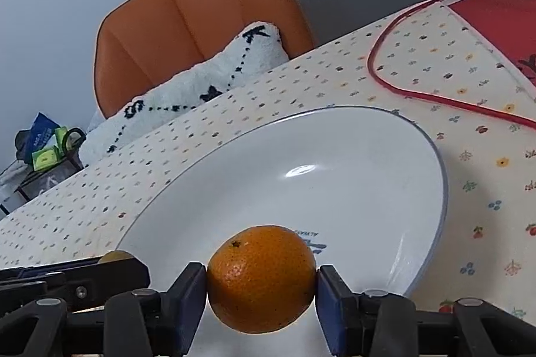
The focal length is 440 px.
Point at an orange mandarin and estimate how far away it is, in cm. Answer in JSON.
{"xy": [261, 279], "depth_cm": 13.0}
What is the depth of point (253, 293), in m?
0.13
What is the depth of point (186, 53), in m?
0.95
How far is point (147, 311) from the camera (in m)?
0.10
